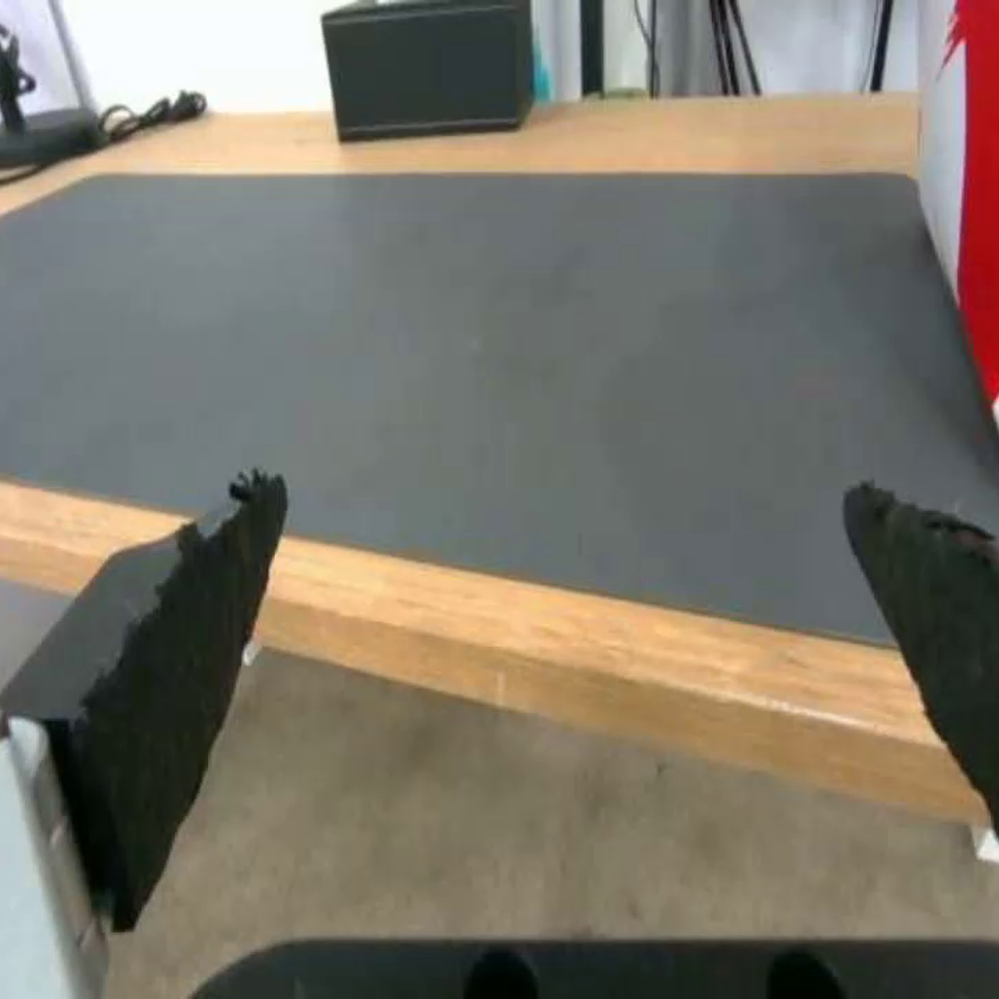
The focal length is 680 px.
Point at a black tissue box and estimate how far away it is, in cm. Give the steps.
Position in the image: (428, 63)
Edge pixels: (330, 73), (532, 58)
Apparent size = √((532 - 330)² + (73 - 58)²) = 203 px
True size ≈ 21.1 cm
Depth = focal length · true size / apparent size = 680 · 21.1 / 203 = 70.7 cm
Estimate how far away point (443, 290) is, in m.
0.461
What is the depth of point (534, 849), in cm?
106.5
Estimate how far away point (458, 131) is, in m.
0.722
